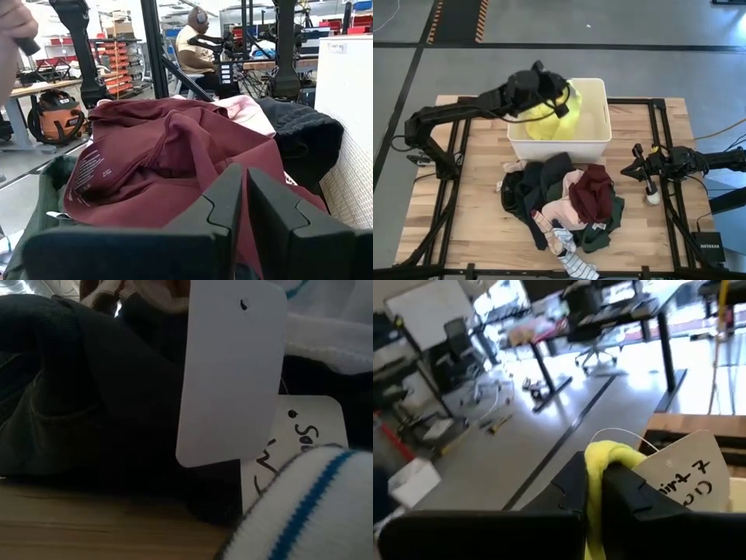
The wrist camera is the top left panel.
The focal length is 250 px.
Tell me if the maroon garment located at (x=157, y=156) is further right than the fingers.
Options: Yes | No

No

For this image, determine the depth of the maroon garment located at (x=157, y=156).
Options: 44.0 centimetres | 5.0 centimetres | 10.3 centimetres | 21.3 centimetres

21.3 centimetres

